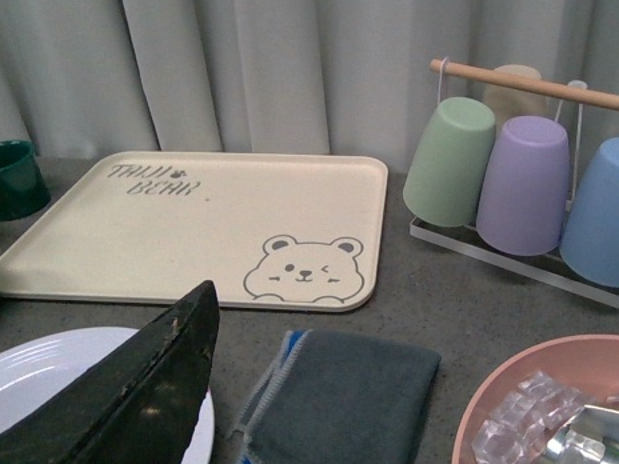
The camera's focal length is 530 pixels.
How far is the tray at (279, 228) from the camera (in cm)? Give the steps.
Physical span ≈ 39.0 cm
Edges: (38, 221), (379, 235)
Span in the image = sqrt((379 - 38)^2 + (235 - 221)^2) = 341 px
Distance from the camera = focal length * physical span / span in the image = 530 * 39.0 / 341 = 60.6 cm
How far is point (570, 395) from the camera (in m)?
0.314
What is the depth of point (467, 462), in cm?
27.6
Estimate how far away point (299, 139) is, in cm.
69.8
